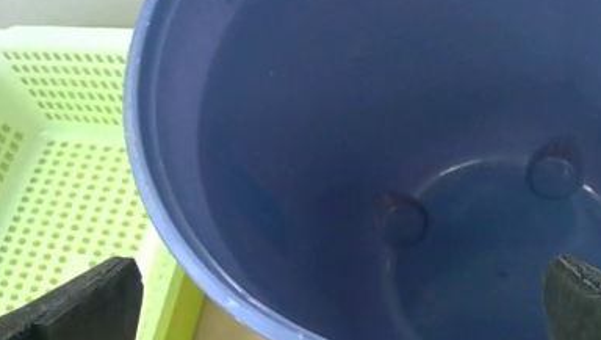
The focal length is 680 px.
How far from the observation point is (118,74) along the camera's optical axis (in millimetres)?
551

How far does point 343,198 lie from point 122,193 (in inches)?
9.41

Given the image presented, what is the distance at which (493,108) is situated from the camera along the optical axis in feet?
1.439

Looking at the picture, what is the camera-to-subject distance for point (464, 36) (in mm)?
381

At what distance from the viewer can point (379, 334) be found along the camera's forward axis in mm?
433

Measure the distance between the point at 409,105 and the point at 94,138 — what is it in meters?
0.321

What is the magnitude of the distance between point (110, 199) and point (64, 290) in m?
0.474

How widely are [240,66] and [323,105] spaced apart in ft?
0.242

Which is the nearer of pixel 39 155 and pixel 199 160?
pixel 199 160

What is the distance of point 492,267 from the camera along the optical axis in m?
0.447

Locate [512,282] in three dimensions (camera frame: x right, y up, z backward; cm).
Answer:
(14.1, -7.5, -43.8)

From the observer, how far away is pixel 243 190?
304 mm

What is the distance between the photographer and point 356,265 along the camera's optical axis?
1.447ft

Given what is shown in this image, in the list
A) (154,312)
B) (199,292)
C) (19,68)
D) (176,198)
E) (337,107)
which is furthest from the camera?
(19,68)

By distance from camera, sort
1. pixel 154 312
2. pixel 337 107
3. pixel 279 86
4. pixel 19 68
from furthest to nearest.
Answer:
pixel 19 68
pixel 154 312
pixel 337 107
pixel 279 86

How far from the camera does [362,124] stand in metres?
0.405

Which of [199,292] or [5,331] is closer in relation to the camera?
[5,331]

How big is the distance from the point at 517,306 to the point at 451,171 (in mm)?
105

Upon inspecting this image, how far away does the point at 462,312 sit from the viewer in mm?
439

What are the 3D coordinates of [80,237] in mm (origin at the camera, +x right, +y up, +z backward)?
(-182, -57, -574)

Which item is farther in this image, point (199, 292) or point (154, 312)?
point (199, 292)

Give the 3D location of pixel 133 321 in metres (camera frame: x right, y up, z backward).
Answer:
(-0.036, -0.033, -0.146)

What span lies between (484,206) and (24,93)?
0.408 meters
